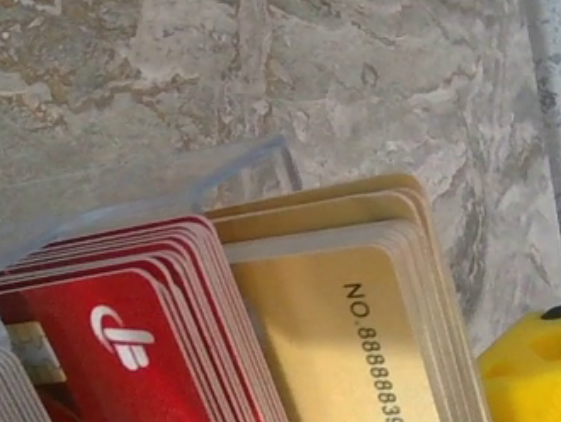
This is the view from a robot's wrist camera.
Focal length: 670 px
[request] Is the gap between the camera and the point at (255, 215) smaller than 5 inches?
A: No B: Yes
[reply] B: Yes
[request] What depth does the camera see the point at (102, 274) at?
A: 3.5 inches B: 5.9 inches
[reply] A: 3.5 inches
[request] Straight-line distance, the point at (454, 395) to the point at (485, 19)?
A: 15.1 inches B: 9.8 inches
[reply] A: 15.1 inches
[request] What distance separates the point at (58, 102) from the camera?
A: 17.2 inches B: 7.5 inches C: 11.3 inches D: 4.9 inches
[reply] B: 7.5 inches
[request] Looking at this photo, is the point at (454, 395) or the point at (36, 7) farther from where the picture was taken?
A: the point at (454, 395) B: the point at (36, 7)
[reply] B: the point at (36, 7)
